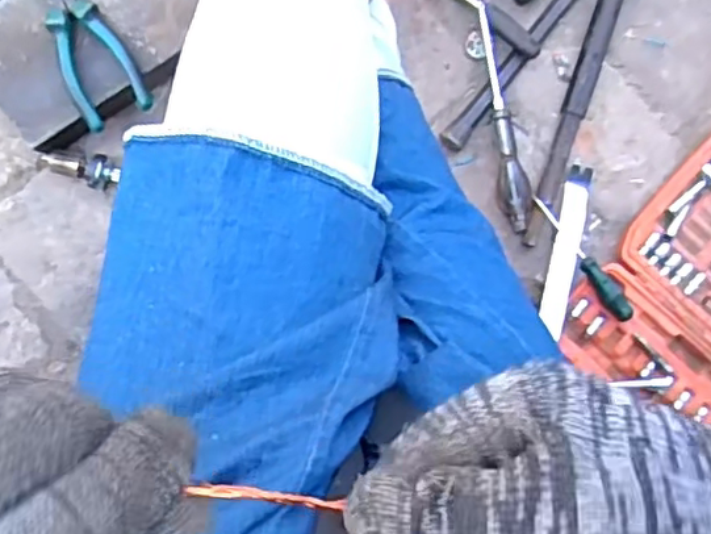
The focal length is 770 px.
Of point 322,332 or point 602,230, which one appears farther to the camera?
point 602,230

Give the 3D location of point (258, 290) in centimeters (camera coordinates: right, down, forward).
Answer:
(-4.9, 1.1, 39.6)

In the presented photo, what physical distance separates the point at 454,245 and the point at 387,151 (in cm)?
7.6

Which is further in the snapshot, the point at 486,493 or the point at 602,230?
the point at 602,230

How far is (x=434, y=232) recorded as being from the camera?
48.0 cm

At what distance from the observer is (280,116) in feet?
1.430

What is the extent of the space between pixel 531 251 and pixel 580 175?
0.087 m

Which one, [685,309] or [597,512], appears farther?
[685,309]

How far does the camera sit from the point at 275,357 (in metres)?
0.391

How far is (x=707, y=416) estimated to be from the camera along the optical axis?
71.0 centimetres

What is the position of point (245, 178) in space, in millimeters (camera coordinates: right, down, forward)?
(-56, -45, 396)

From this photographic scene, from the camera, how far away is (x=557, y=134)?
729 millimetres

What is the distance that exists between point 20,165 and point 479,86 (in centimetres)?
43.4

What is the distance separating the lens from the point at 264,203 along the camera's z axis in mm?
399

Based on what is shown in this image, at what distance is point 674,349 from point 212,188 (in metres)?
0.509

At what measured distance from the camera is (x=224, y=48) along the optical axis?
1.419ft

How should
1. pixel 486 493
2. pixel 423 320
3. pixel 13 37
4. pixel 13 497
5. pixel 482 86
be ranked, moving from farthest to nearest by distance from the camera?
pixel 482 86 > pixel 13 37 > pixel 423 320 > pixel 486 493 > pixel 13 497

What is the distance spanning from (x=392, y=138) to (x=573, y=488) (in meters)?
0.341

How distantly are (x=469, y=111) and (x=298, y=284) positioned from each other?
1.247ft

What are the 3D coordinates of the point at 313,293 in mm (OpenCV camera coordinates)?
(-22, 14, 405)

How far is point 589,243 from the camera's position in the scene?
73.3cm

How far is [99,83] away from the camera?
0.673 meters

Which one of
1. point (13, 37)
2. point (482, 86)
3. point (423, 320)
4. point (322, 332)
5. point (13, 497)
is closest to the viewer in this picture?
point (13, 497)
